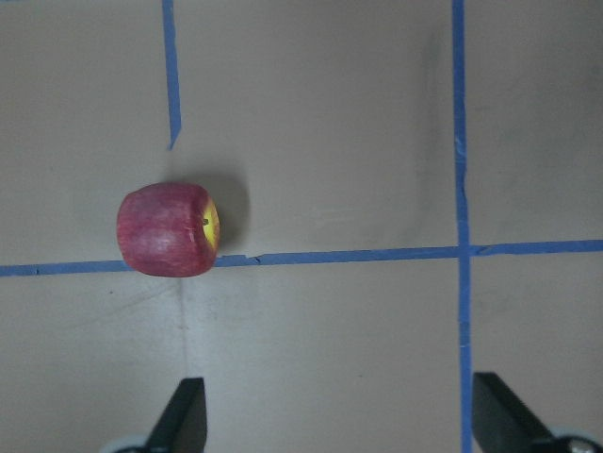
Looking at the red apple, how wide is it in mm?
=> 75 mm
